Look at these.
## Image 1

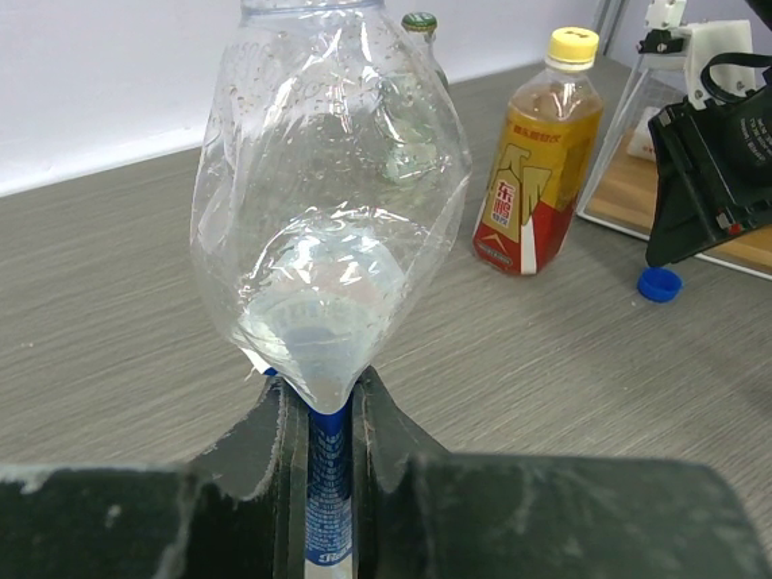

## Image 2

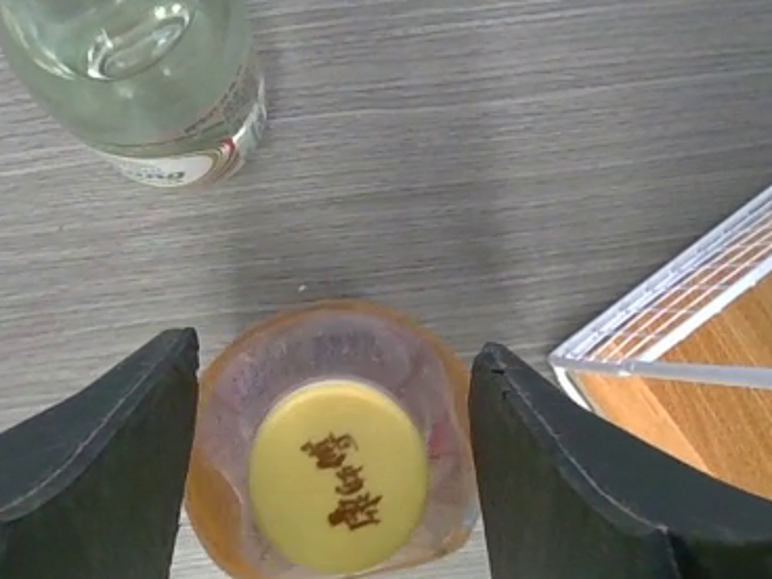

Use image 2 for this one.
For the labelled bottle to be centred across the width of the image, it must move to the right.
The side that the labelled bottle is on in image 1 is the right.
